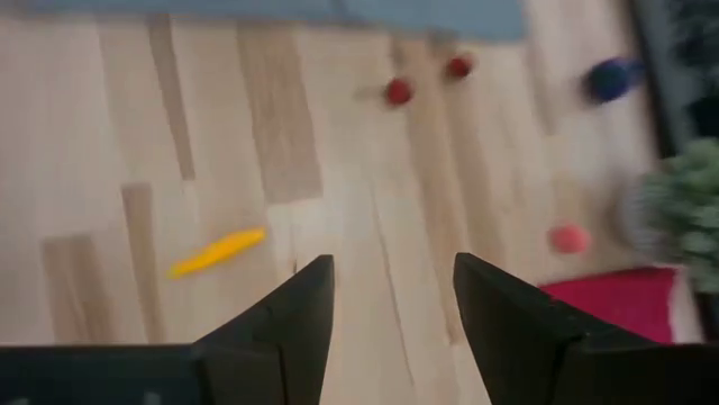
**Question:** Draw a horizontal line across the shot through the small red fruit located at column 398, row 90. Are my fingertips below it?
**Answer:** yes

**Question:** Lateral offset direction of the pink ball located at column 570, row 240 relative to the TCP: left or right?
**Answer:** right

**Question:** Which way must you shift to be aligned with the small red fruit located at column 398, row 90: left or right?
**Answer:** right

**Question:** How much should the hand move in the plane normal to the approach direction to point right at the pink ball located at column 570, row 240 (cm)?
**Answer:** right 20.3 centimeters / down 10.8 centimeters

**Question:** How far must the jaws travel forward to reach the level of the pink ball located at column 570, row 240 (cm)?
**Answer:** 23.9 centimeters

